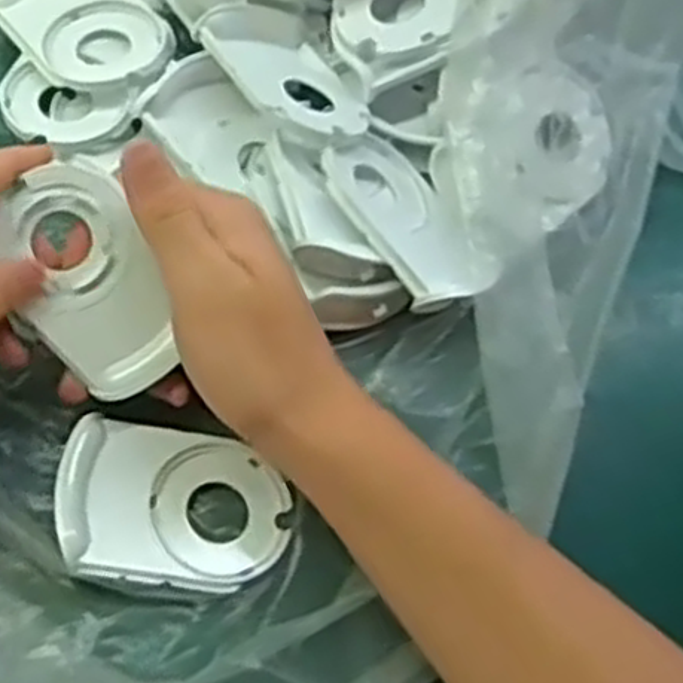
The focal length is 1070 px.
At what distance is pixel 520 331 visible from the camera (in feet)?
1.379

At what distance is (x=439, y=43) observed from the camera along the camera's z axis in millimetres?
445

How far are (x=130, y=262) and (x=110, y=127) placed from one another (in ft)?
0.289

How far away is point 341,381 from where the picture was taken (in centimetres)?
36.5

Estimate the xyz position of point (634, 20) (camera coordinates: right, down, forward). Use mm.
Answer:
(129, -143, 487)

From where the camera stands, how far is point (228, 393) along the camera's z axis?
1.163 feet

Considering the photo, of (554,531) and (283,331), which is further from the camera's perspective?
(554,531)

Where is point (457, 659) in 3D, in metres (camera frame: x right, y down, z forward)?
(0.036, 0.101, 0.357)

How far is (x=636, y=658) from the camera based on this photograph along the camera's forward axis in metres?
0.350

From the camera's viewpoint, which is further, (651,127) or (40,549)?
(651,127)

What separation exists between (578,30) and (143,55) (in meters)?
0.191

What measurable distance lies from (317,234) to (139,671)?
0.560 feet

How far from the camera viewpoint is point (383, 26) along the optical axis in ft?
1.493

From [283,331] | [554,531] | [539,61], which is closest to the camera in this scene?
[283,331]

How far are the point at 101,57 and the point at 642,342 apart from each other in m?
0.256

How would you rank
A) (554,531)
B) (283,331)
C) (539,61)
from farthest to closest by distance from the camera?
(539,61) > (554,531) > (283,331)

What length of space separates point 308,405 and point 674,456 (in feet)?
0.538

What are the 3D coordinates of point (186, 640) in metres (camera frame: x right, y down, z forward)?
(-0.054, 0.104, 0.377)

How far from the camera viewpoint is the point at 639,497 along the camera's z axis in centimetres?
42.3

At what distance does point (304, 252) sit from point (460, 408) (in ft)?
0.271

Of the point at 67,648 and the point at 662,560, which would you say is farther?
the point at 662,560

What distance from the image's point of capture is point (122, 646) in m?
0.373

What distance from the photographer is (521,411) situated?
41.0cm
